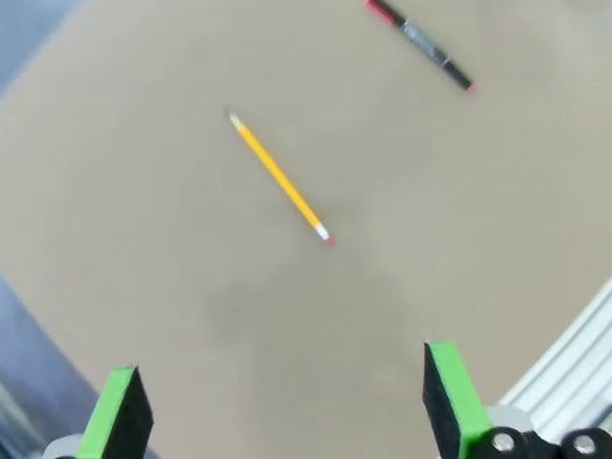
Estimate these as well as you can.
| line length the pencil at pixel 277,177 to pixel 205,11 (cm) | 19 |
| estimated depth of the pencil at pixel 277,177 (cm) | 46 |
| lens-to-pixel 0,249 distance (cm) | 49 |
| pixel 205,11 camera distance (cm) | 48 |
| pixel 328,129 observed depth (cm) | 46 |
| pixel 214,349 z distance from camera (cm) | 47 |
